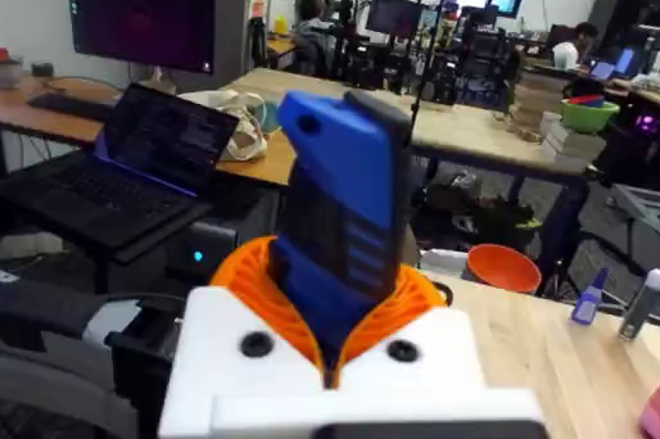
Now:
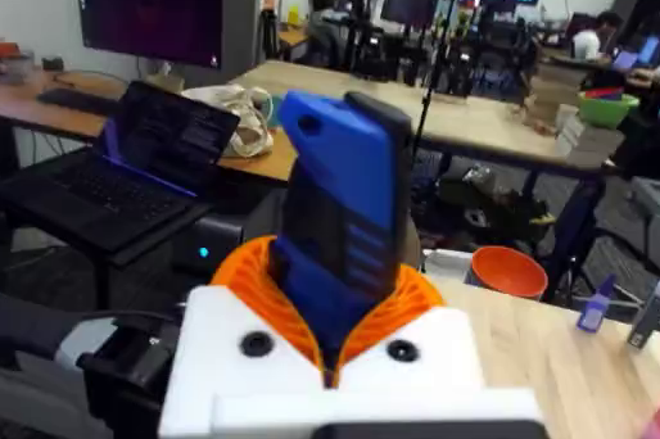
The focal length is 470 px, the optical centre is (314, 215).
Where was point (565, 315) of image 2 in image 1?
[559, 308]
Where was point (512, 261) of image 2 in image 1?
[507, 258]
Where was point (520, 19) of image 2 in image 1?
[501, 31]
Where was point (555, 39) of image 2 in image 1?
[535, 49]
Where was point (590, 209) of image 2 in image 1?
[574, 214]
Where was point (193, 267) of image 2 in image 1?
[186, 272]
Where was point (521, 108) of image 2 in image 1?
[506, 115]
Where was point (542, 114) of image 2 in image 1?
[526, 121]
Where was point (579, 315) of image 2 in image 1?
[573, 308]
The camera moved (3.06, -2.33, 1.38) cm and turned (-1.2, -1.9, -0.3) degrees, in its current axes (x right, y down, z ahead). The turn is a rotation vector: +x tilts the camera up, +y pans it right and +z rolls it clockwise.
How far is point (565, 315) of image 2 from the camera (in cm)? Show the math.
Match in image 1: (559, 308)
Lens distortion: small
With the camera's turn undone = (559, 308) rotated by (1.2, 1.9, 0.3) degrees = (578, 301)
Shift in y = 301 - 315 = -14 px
Pixels from centre = 301 - 215 = 86 px
Depth = (focal length · move down - pixels from centre · move ahead) / shift = (470 · (-2.33) - 86 · 1.38) / (-14) = (-1095.1 - 118.68) / (-14) = -1213.78 / (-14) = 86.7 cm
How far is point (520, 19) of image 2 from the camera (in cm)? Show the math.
Match in image 1: (501, 31)
Lens distortion: small
With the camera's turn undone = (501, 31) rotated by (1.2, 1.9, 0.3) degrees = (522, 18)
Shift in x = 522 - 520 = 2 px, too small to triangulate
Estimated depth ≈ 485.6 cm
